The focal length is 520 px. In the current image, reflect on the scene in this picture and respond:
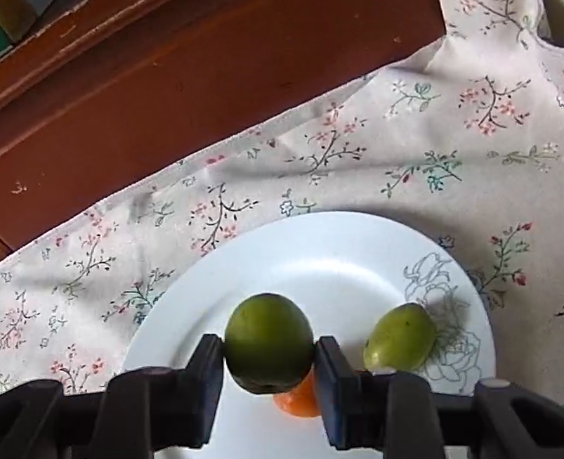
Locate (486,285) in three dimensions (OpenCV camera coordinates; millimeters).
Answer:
(102, 28, 245)

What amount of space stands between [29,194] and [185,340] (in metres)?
0.203

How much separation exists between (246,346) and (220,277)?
0.175m

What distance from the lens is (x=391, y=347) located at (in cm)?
21.8

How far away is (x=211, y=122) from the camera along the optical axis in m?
0.379

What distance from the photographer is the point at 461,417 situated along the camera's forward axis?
8.7 centimetres

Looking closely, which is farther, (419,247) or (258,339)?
(419,247)

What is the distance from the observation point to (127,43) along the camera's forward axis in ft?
1.052

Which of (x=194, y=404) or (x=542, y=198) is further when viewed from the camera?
(x=542, y=198)

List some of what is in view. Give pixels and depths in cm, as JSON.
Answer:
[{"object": "small green fruit", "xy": [397, 345], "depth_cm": 21.7}, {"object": "round green fruit", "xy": [270, 342], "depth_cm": 13.5}]

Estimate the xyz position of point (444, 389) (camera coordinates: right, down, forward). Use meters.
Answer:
(0.071, 0.069, 0.212)

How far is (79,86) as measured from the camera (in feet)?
1.099

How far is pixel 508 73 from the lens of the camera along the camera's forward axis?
0.319 meters

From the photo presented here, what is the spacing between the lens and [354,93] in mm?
373

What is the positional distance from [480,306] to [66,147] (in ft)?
1.011

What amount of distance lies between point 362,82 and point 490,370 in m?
0.237

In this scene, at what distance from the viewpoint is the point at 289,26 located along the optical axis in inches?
13.17

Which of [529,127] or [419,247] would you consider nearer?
[419,247]
